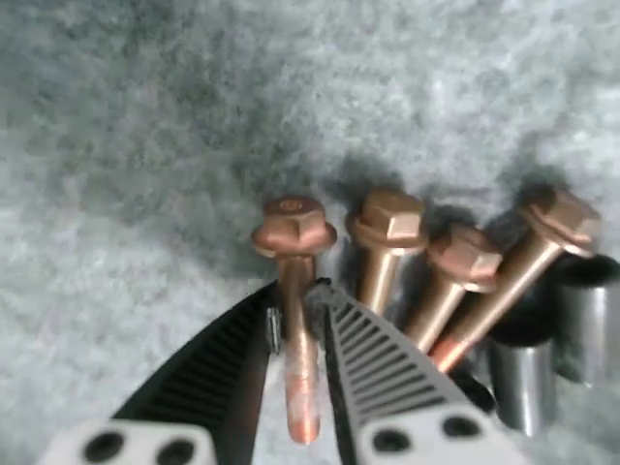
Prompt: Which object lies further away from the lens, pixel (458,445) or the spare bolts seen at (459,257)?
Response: spare bolts seen at (459,257)

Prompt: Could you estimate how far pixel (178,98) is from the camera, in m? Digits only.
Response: 0.104

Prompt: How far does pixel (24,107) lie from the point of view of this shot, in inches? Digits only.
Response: 4.1

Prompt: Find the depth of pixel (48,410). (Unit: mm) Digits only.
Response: 146

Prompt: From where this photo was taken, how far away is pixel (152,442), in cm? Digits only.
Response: 7.1

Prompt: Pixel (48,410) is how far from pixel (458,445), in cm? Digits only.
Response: 13.6

